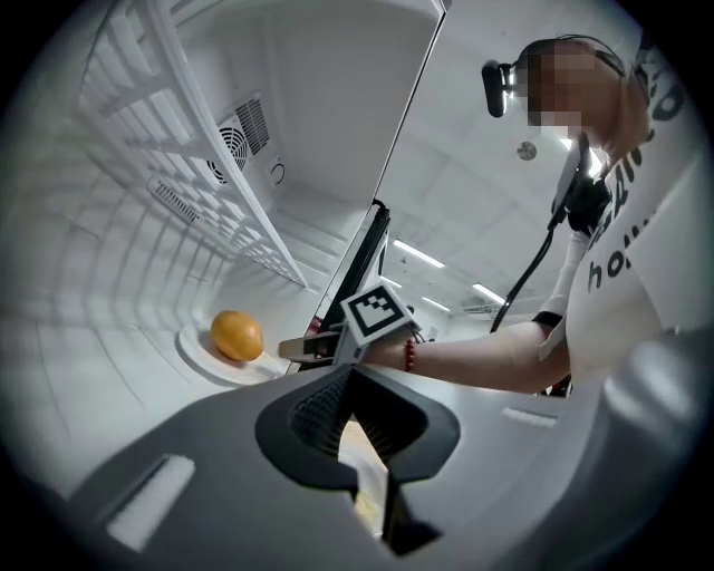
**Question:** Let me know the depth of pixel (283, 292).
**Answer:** 0.32 m.

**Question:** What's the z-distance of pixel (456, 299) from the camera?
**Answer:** 5.31 m.

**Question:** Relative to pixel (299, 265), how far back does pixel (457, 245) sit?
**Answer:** 3.28 m.

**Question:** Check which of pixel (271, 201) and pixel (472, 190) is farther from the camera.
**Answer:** Pixel (472, 190).

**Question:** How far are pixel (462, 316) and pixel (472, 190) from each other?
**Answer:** 4.60 m.

